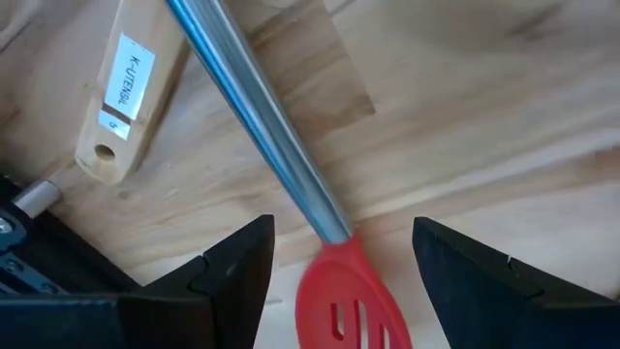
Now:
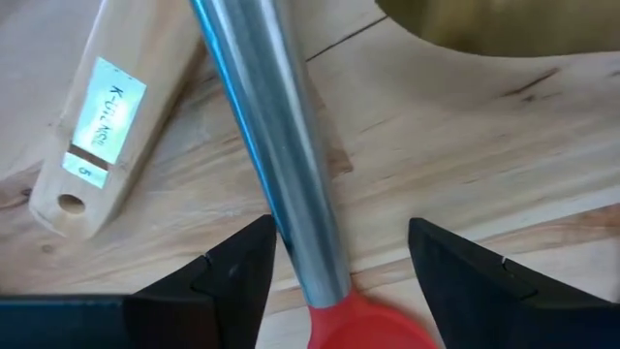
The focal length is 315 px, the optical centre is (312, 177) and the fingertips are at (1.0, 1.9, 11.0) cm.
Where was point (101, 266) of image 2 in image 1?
[165, 210]
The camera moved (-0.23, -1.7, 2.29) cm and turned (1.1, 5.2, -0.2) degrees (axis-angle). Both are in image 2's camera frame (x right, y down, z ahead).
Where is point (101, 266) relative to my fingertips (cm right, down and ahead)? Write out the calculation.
Same point in image 1: (165, 210)
Lens distortion: small
Without the rotation = (165, 210) rotated by (-1.1, -5.2, 0.2) degrees = (128, 217)
Disparity in y = 217 − 266 = -49 px
Pixels from centre = 217 − 177 = 40 px
Depth = (focal length × move down − pixels from centre × move ahead) ÷ disparity = (315 × (-1.7) − 40 × 2.29) ÷ (-49) = (-535.5 − 91.6) ÷ (-49) = -627.1 ÷ (-49) = 12.8 cm
Right of the camera ≈ -8.7 cm
Down from the camera ≈ 3.7 cm
From the fingertips = (right, down, depth) − fingertips = (-8.7, 3.7, 12.8) − (1.0, 1.9, 11.0) = (-9.7, 1.8, 1.8) cm
Between the fingers? no
